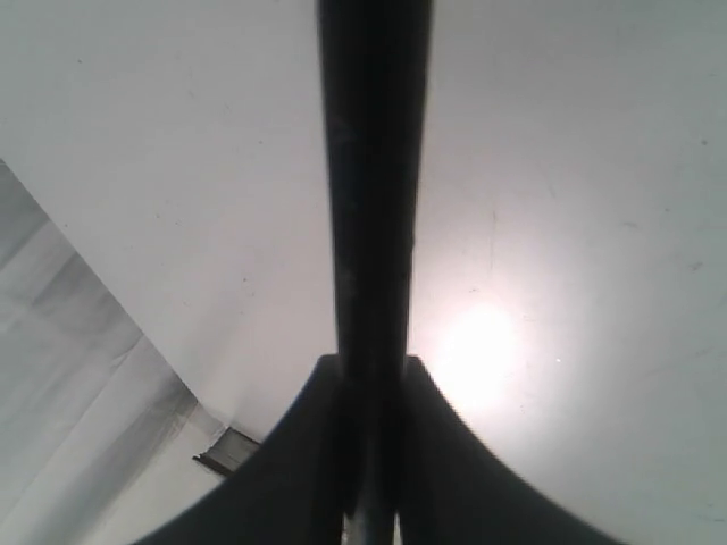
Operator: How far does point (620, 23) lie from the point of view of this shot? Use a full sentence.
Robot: The camera is separated from point (620, 23) by 10.6 cm.
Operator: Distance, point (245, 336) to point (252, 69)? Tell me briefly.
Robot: Straight-line distance, point (245, 336) to point (252, 69): 26.8 cm.
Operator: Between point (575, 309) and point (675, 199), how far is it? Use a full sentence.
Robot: Point (675, 199) and point (575, 309) are 6.0 cm apart.
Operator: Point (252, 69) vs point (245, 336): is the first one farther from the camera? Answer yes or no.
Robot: No
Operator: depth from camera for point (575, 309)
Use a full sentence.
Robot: The distance between the lens and point (575, 309) is 18.1 cm.
